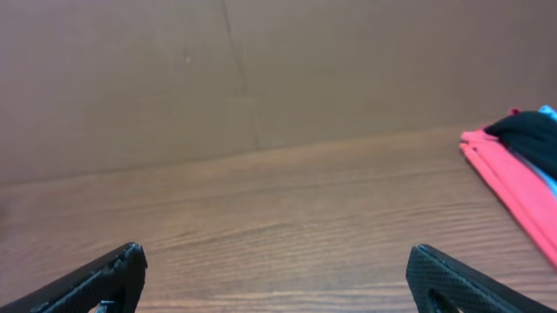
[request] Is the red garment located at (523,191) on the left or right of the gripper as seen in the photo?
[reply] right
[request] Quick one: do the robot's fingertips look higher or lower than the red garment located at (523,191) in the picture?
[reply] lower
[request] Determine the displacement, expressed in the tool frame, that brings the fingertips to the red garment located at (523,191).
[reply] right 0.335 meters, then down 0.132 meters, then forward 0.256 meters
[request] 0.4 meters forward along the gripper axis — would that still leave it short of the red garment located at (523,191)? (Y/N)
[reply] N
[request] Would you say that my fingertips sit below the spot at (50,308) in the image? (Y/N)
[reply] N
